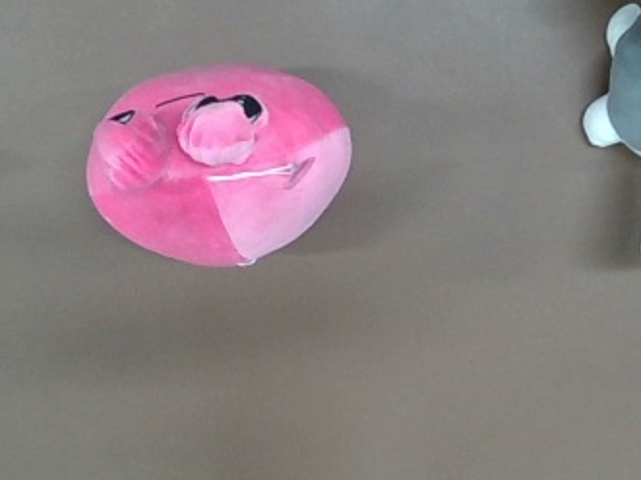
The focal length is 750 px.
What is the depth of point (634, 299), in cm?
64.7
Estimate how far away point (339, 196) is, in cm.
63.3
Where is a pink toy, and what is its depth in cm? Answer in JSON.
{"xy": [217, 163], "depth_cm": 44.7}
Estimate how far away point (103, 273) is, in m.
0.65
